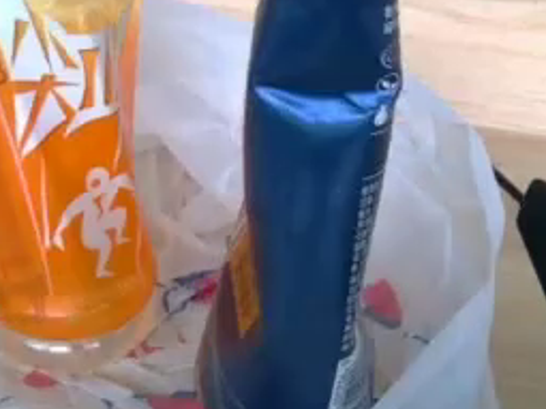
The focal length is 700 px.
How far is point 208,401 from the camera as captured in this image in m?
0.21

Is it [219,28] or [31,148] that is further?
[219,28]

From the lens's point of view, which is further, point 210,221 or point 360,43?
point 210,221

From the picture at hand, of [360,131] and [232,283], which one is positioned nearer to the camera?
[360,131]

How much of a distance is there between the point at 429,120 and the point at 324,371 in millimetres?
167

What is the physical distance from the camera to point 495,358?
29.1 centimetres

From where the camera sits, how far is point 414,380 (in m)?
0.22

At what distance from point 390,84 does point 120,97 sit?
11.6 centimetres

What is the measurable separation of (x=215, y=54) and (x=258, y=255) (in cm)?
19.6

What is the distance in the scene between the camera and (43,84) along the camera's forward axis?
21.0 centimetres

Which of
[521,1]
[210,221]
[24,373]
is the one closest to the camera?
[24,373]

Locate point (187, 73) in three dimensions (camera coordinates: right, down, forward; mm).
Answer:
(-43, -64, 343)

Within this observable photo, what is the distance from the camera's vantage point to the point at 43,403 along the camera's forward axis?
0.25 meters

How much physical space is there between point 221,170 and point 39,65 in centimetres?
14.5

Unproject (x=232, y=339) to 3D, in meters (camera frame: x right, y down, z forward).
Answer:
(-0.012, 0.038, 0.195)

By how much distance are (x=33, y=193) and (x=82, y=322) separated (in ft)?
0.18

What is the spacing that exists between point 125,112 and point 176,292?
0.10 meters

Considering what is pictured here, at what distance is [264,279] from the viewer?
174mm

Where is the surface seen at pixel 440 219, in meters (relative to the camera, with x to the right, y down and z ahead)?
(0.065, 0.006, 0.288)

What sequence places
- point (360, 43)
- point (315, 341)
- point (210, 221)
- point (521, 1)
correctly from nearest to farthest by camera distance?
point (360, 43), point (315, 341), point (210, 221), point (521, 1)

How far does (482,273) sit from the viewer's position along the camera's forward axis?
0.26 meters

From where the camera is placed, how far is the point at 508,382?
278 mm

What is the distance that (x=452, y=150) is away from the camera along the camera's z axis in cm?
30.8
